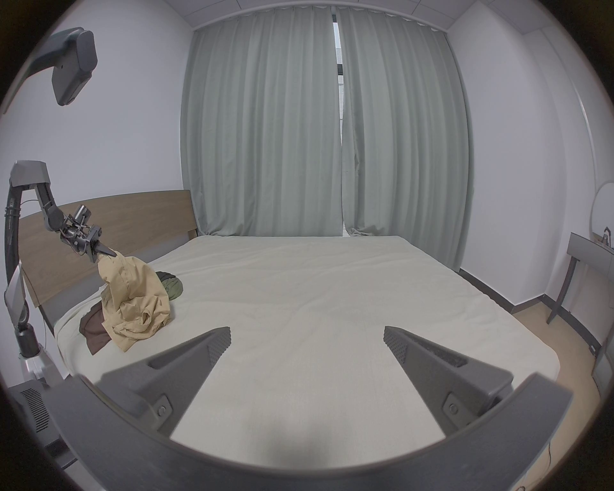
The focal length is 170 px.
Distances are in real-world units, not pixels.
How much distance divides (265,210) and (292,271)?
83.2cm

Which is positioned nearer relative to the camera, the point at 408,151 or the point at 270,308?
the point at 270,308

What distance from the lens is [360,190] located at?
1.34 metres

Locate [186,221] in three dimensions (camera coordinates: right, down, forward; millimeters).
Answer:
(-1126, -230, 1346)

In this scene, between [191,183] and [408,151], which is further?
[191,183]

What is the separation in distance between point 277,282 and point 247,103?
148.9cm

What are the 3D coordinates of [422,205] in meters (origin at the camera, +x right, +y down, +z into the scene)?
(1.052, -0.372, 1.296)

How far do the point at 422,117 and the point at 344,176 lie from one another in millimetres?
937

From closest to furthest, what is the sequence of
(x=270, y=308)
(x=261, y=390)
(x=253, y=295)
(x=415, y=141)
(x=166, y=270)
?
1. (x=261, y=390)
2. (x=270, y=308)
3. (x=253, y=295)
4. (x=166, y=270)
5. (x=415, y=141)

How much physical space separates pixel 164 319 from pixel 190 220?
49.86 inches

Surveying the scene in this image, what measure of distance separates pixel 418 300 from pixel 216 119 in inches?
77.64

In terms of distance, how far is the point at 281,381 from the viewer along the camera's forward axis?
0.967 feet

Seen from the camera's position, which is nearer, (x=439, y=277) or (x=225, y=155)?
(x=439, y=277)

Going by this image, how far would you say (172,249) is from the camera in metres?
1.21

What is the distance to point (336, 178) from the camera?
51.66 inches

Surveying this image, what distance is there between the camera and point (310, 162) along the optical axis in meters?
1.28

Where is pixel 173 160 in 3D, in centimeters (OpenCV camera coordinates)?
(-125.0, -79.7, 118.3)

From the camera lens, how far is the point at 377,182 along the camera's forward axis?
4.188 feet

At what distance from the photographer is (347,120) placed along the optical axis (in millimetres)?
1145

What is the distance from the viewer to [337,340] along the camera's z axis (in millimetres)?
400

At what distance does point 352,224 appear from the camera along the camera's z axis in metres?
1.45

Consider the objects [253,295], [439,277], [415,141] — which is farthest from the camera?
[415,141]

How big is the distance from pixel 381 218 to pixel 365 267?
0.74 metres
